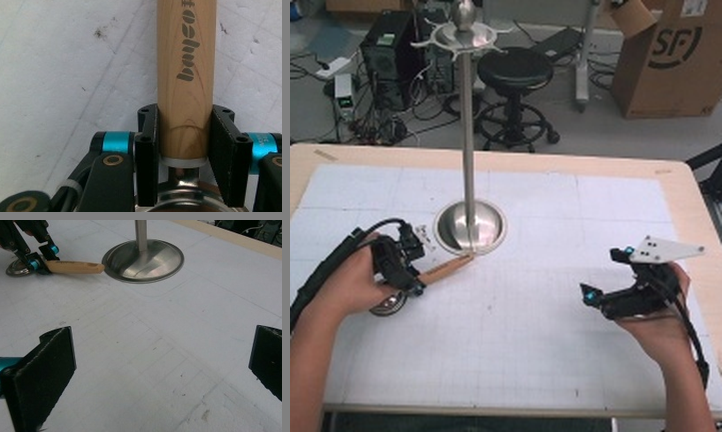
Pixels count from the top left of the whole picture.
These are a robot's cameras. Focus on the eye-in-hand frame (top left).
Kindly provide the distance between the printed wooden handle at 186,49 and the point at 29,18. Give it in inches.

3.3 in.

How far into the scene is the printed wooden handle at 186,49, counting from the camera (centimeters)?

7.7 cm.

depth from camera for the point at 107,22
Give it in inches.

4.5 in.

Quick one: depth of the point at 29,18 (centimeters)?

11.8 cm.

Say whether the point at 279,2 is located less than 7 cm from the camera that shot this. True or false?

False.

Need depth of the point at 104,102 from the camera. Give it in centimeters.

11.4 cm.

